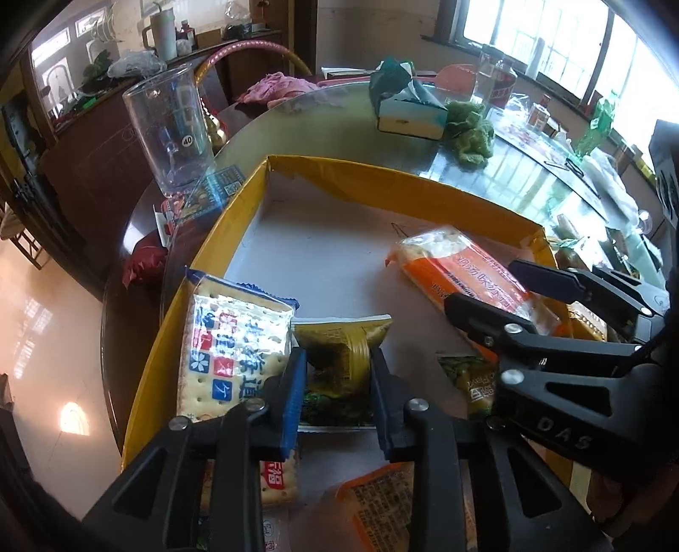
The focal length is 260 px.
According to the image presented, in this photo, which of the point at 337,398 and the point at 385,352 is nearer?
the point at 337,398

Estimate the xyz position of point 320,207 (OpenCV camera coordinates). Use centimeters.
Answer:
(-1.1, -5.9, 18.7)

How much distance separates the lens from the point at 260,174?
16.4cm

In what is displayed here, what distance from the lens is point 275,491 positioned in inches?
3.40

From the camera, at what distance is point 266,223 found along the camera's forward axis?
6.99 inches

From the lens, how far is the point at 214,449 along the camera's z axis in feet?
0.200

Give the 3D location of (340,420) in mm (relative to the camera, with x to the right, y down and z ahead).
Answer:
(2, 62, 111)

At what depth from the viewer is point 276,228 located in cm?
17.8

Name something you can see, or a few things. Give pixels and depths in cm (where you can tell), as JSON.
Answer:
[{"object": "blue-and-white cracker packet", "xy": [229, 340], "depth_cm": 10.4}, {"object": "tall clear tumbler", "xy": [174, 128]}, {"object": "orange cracker packet", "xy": [463, 268], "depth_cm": 14.3}, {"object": "yellow-green packet", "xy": [344, 344], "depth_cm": 11.3}, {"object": "shallow yellow cardboard box", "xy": [340, 166], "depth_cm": 17.0}]

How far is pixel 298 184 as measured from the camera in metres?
0.181

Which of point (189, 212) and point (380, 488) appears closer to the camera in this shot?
point (380, 488)

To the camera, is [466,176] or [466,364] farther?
[466,176]

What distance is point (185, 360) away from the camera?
0.307 ft

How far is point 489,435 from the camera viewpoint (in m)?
0.060

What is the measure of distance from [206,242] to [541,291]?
0.198 m

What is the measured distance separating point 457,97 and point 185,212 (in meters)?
0.611

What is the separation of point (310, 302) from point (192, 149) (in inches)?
8.92

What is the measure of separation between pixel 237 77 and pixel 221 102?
6.24 inches
